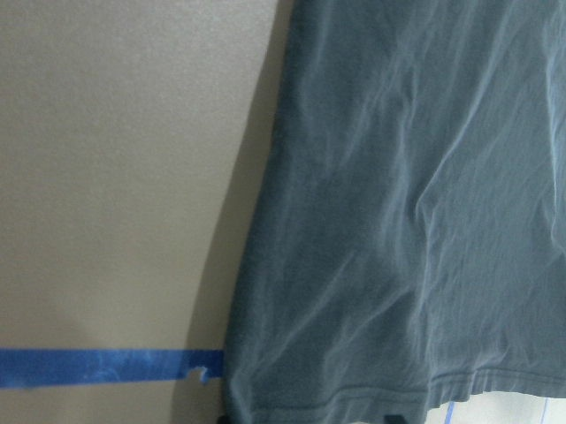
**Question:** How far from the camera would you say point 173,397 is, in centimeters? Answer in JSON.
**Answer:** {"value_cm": 13.2}

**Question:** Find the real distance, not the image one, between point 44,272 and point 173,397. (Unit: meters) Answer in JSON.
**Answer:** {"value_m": 0.059}

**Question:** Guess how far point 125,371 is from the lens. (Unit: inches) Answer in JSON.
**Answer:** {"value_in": 4.7}

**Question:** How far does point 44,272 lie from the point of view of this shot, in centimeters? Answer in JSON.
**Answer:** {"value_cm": 10.1}

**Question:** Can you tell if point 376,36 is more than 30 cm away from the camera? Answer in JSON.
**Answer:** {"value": false}

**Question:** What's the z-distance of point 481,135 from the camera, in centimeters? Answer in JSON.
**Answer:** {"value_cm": 26.8}

